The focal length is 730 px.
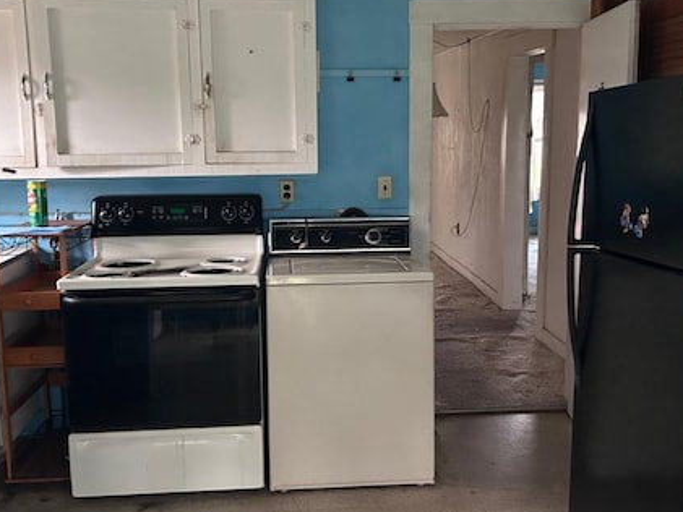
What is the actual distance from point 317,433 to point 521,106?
146 inches

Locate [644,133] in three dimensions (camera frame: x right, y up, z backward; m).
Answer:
(0.83, 0.33, -1.98)

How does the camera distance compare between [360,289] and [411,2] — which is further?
[411,2]

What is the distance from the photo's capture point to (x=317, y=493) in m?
2.93

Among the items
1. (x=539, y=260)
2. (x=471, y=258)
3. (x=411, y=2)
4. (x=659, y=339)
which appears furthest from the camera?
(x=471, y=258)

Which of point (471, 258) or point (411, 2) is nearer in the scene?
point (411, 2)

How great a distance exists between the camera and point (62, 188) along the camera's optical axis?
11.0ft

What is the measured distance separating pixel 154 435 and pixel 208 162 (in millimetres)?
1127

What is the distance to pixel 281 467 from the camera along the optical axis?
289cm

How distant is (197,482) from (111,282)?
0.85 metres

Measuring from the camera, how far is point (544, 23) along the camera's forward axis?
3.43 meters

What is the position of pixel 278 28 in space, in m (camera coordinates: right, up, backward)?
(-0.26, 0.94, -3.00)

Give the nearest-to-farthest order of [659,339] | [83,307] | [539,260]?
1. [659,339]
2. [83,307]
3. [539,260]

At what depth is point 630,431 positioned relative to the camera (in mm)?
2079

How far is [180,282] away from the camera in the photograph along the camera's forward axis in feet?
9.07

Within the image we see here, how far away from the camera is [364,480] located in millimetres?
2931

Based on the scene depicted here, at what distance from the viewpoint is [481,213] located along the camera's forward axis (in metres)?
6.60

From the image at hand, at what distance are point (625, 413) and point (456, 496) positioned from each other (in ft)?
3.29

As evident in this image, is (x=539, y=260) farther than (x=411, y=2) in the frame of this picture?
Yes

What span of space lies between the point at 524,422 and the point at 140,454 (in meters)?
1.90

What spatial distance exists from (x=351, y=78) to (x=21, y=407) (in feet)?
6.96

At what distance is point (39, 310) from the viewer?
311cm

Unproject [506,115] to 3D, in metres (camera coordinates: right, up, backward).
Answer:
(1.31, 1.11, -5.78)
